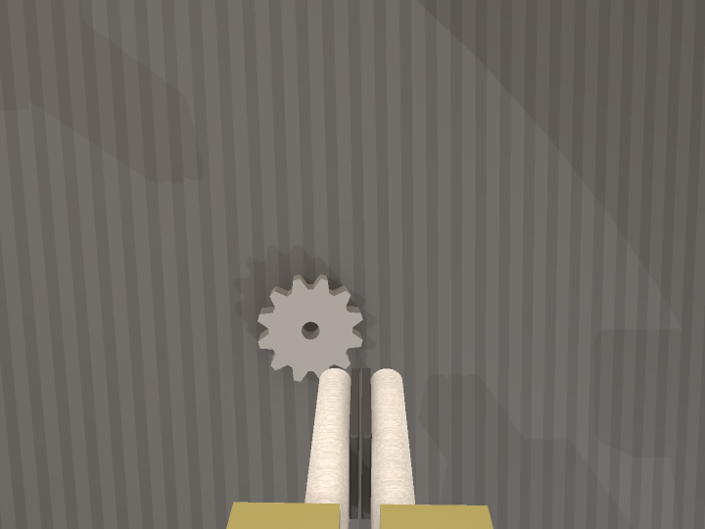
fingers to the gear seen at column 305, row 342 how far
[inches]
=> 2.6 inches
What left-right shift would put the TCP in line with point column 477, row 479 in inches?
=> 1.9 inches right
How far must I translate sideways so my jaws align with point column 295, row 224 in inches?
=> 1.0 inches left
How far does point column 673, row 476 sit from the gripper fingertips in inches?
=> 6.8 inches
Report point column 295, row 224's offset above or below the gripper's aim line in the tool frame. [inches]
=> 0.7 inches up
